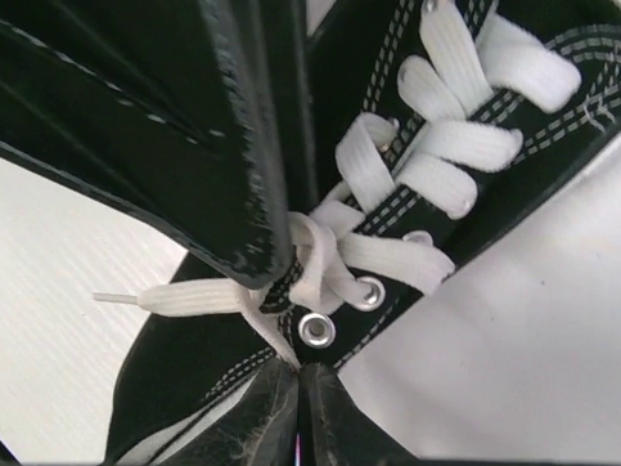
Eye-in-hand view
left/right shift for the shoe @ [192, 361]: left by 4 centimetres
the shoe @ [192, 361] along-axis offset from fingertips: 2 centimetres
